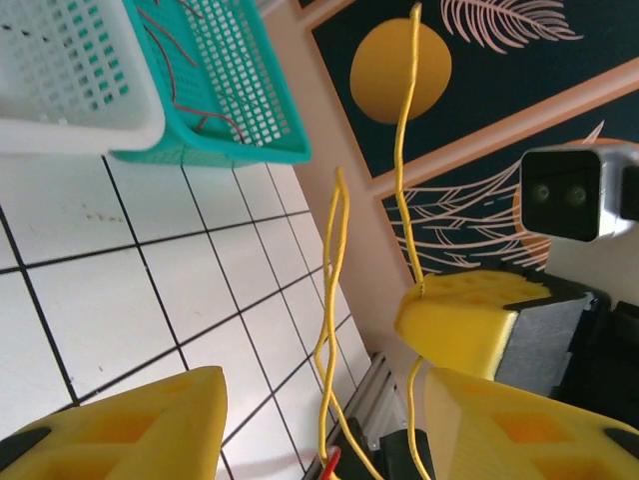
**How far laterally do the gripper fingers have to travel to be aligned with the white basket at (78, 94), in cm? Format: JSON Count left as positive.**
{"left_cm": 18.2}

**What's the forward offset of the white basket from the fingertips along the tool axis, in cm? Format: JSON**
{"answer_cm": 24.2}

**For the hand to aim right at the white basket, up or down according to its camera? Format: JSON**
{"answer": "up"}

